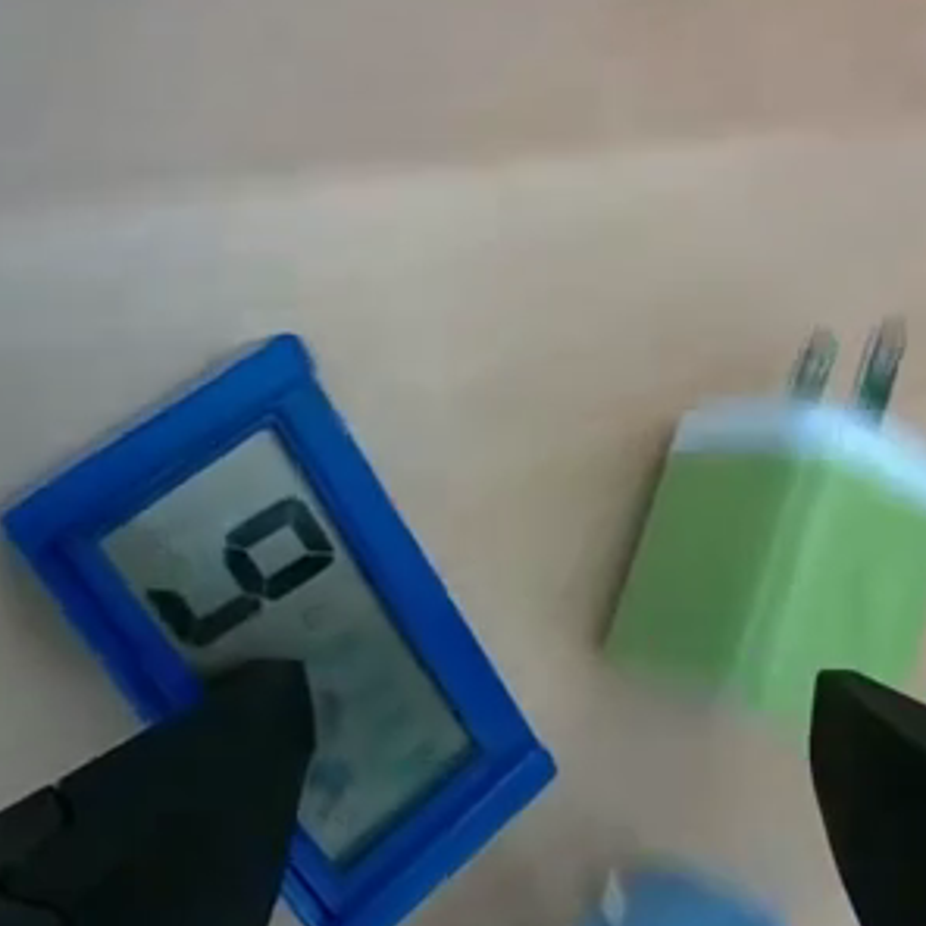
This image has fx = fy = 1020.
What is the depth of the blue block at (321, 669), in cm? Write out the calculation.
Physical size ~ 6.2 cm
Edge pixels: (141, 423), (463, 863)
Size in the image = sqrt((463 - 141)**2 + (863 - 423)**2) = 545 px
Distance from the camera = focal length * physical size / size in the image = 1020 * 6.2 / 545 = 11.6 cm
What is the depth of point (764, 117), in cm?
13.4
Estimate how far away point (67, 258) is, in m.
0.097
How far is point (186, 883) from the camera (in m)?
0.075
